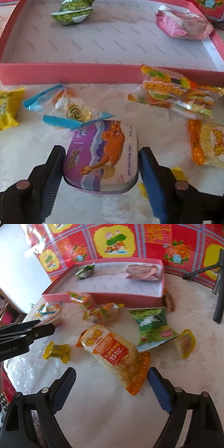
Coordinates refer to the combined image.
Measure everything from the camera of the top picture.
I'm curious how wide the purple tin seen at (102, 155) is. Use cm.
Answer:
4.5 centimetres wide.
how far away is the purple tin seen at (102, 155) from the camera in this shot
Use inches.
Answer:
Maybe 4.2 inches.
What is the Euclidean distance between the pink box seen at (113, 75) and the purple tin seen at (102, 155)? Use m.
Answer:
Approximately 0.082 metres.
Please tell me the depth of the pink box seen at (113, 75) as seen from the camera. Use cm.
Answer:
Somewhere near 16.4 centimetres.
